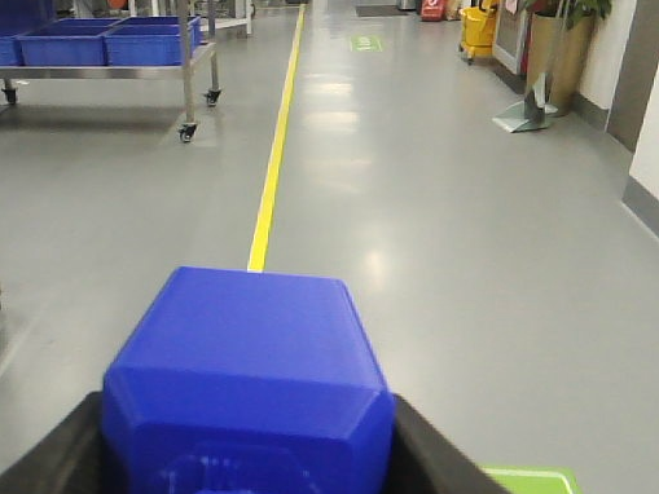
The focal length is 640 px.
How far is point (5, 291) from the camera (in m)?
2.17
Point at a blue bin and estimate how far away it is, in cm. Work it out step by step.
Location: (249, 419)
Edges: (105, 438), (390, 440)
Apparent size = √((390 - 105)² + (440 - 438)²) = 285 px
Physical size ≈ 4.4 cm
Depth = focal length × physical size / apparent size = 640 × 4.4 / 285 = 9.9 cm
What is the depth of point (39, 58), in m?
3.48
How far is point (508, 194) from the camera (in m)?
2.74
